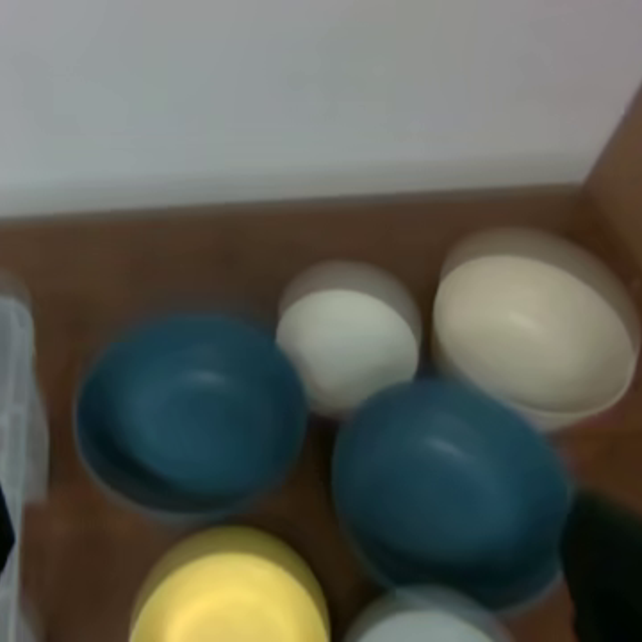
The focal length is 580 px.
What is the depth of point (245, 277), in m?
0.558
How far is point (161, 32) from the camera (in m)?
0.474
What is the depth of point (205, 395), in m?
0.481
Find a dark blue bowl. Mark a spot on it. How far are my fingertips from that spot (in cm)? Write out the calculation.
Where the fingertips would meet: pixel (275, 531), depth ≈ 9.5 cm
Dark blue bowl: pixel (450, 475), depth ≈ 45.4 cm
Ahead = object depth - fingertip depth = 45.4 - 9.5 = 35.9 cm
Right of the fingertips ≈ 13.7 cm
Down from the fingertips ≈ 8.8 cm
Distance = sqrt(ahead^2 + right^2 + down^2) = sqrt(35.9^2 + 13.7^2 + 8.8^2) = 39.4 cm
